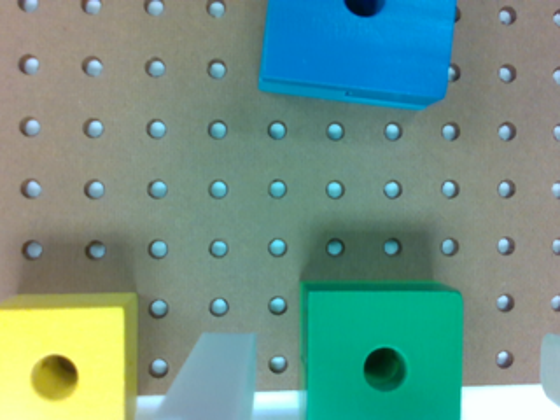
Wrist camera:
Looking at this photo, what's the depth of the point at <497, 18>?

23.7 centimetres

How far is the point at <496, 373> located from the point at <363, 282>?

7.3 centimetres

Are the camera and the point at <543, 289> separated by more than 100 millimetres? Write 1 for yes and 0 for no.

1

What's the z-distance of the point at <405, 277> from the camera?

23.7 centimetres

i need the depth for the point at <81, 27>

22.3 centimetres

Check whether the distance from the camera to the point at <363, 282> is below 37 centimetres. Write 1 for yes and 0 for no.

1

